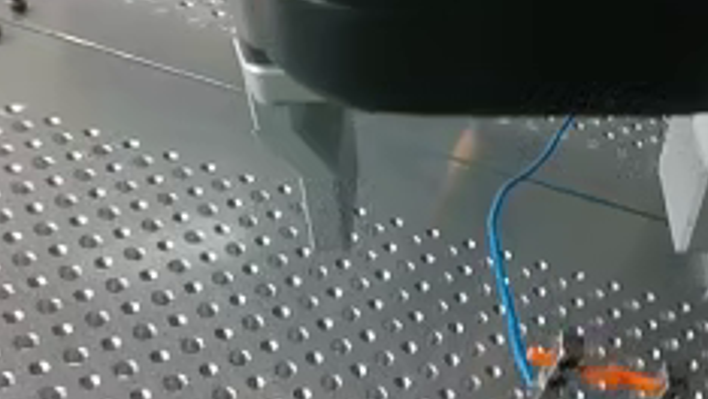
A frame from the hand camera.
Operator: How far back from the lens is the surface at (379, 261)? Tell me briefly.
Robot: Seen from the camera, the surface at (379, 261) lies at a depth of 17.8 in.
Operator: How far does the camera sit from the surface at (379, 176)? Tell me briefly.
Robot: From the lens, the surface at (379, 176) is about 19.7 in away.
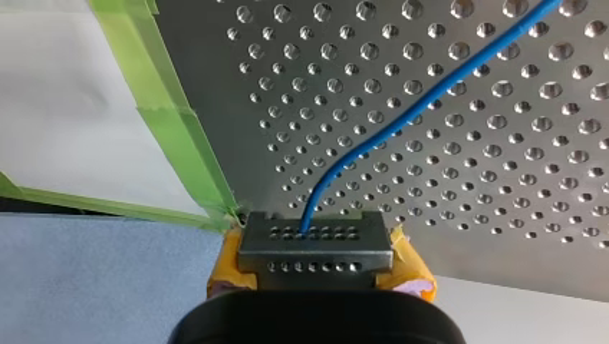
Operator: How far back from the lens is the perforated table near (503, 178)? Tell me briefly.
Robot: Seen from the camera, the perforated table near (503, 178) lies at a depth of 9.6 in.
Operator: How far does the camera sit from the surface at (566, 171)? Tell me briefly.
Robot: From the lens, the surface at (566, 171) is about 9.0 in away.
